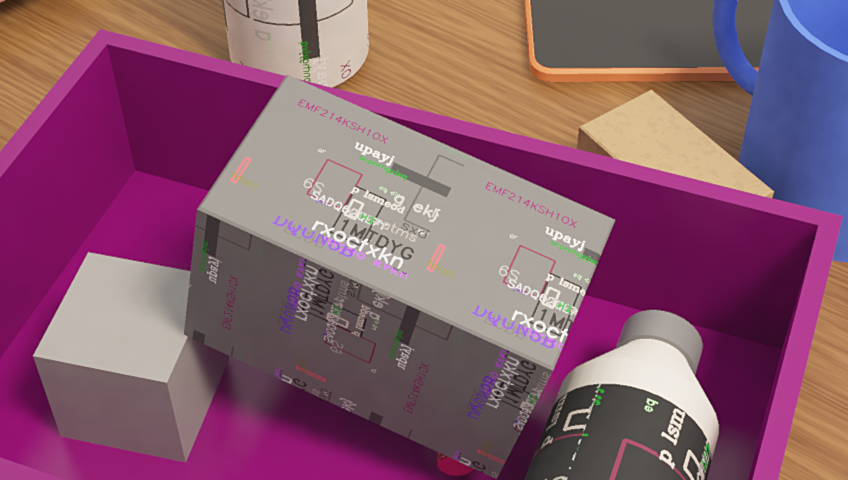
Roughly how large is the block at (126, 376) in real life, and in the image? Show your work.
True size ~ 6.9 cm
Edge pixels: (112, 446), (150, 264)
Size in the image = sqrt((150 - 112)**2 + (446 - 264)**2) = 186 px
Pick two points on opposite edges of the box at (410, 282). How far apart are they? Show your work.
True size ~ 12.0 cm
Edge pixels: (210, 190), (560, 351)
Size in the image = sqrt((560 - 210)**2 + (351 - 190)**2) = 385 px
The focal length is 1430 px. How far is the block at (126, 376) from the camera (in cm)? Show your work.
Distance from the camera = focal length * true size / size in the image = 1430 * 6.9 / 186 = 53.0 cm
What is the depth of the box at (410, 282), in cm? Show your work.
Distance from the camera = focal length * true size / size in the image = 1430 * 12.0 / 385 = 44.6 cm
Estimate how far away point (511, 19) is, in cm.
70.0
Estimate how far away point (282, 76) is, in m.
0.560
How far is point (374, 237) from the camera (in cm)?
44.8
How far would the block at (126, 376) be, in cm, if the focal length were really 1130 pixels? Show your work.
Distance from the camera = focal length * true size / size in the image = 1130 * 6.9 / 186 = 41.9 cm
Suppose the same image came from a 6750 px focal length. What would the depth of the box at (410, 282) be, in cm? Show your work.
Distance from the camera = focal length * true size / size in the image = 6750 * 12.0 / 385 = 210.4 cm
